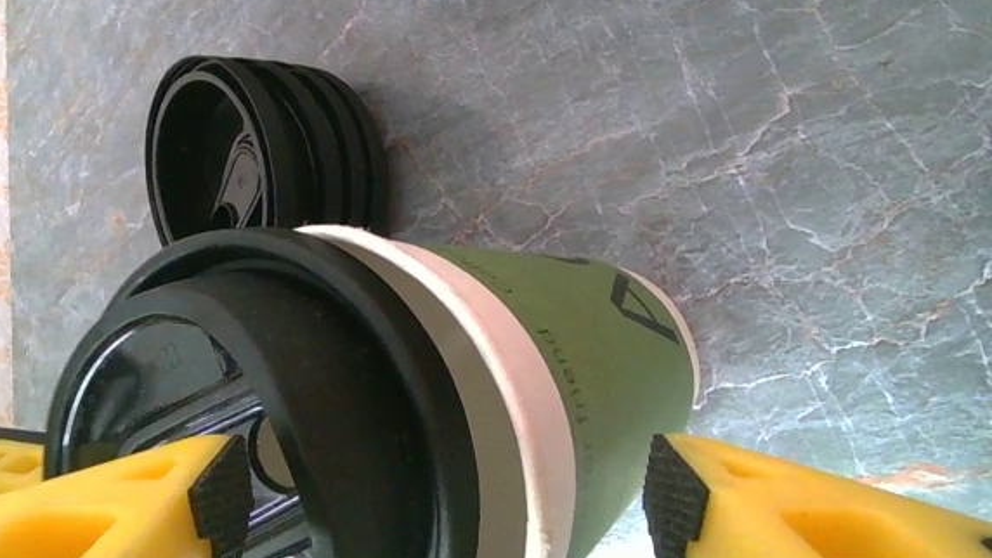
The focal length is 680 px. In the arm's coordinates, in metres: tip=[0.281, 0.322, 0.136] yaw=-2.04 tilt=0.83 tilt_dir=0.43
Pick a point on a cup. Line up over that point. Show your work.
Cup: at (576, 356)
Spot straight below the gripper: (460, 460)
Gap right in the image ≈ -0.001 m
Gap up in the image ≈ 0.009 m
Image right, in the arm's axes = (cos(yaw), sin(yaw)) = (cos(-2.04), sin(-2.04)) = (-0.452, -0.892)
Image up, in the arm's axes = (-sin(yaw), cos(yaw)) = (0.892, -0.452)
Move = gap right · image right + gap up · image up = -0.001 · (-0.452, -0.892) + 0.009 · (0.892, -0.452) = (0.008, -0.003) m
Goal = tip + move = (0.281, 0.322) + (0.008, -0.003) = (0.289, 0.319) m
Length of the move = √(0.008² + (-0.003)²) = 0.009 m
Lined up before the move (within 0.02 m)? 0.009 < 0.02, so yes
